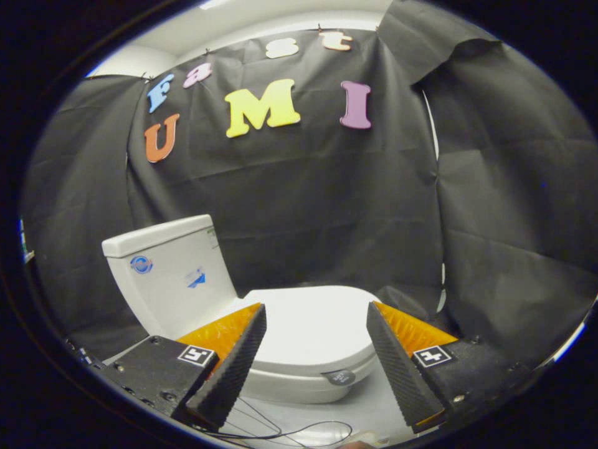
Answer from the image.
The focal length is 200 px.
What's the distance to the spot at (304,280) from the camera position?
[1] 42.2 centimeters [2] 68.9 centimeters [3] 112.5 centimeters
3
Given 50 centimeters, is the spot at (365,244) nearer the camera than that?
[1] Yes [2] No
2
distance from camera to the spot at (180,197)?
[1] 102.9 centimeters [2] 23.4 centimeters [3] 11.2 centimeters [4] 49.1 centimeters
1
